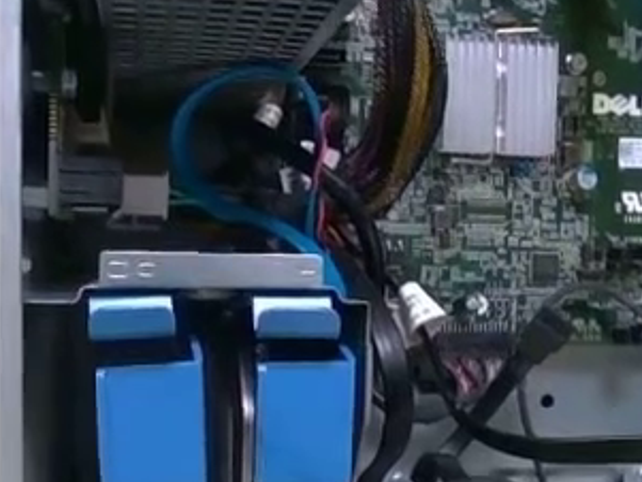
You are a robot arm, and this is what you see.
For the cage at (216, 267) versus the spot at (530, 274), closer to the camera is the cage at (216, 267).
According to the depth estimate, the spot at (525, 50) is 12in from the camera.
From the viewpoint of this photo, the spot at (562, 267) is 13in away.
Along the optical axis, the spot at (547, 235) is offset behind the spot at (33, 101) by 6in.
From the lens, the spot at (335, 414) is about 7in away.
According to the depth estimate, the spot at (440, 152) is 12in from the camera.
